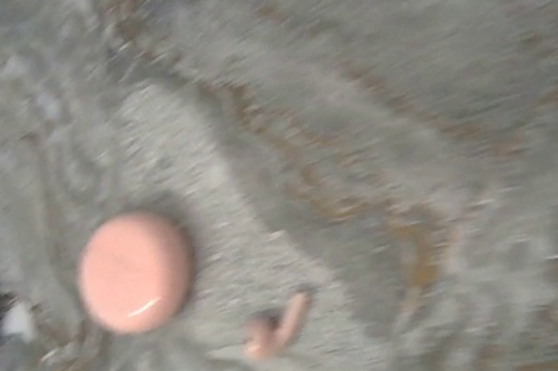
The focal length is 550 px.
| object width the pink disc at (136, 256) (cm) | 5 |
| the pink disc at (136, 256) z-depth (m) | 0.22 |
